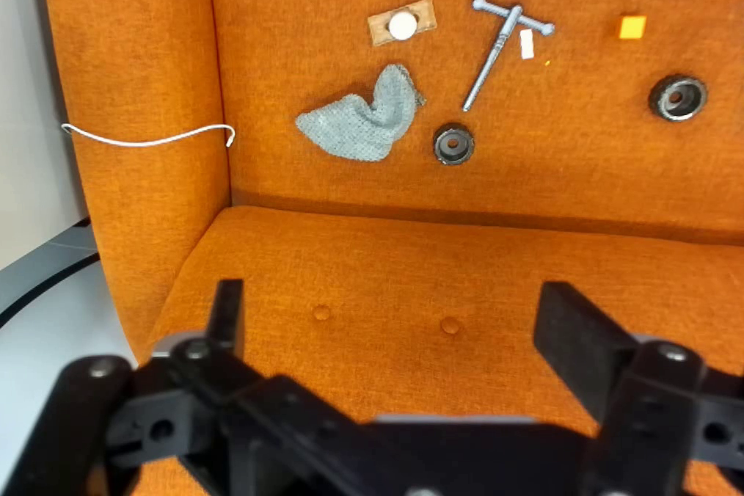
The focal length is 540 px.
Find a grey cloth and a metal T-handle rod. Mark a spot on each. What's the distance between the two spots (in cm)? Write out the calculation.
Grey cloth: at (363, 118), depth ≈ 80.2 cm
Metal T-handle rod: at (494, 55), depth ≈ 76.9 cm
Difference across the image ≈ 20.0 cm
Depth difference = 80.2 − 76.9 = 3.3 cm
Distance = √(difference across the image² + depth difference²) = √(20.0² + 3.3²) = 20.3 cm
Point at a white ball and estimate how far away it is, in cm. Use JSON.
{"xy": [403, 24], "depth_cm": 78.2}
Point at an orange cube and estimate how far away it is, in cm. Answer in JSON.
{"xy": [632, 28], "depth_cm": 69.5}
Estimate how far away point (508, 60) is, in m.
0.77
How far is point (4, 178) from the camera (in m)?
0.77
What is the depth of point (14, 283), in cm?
123.6
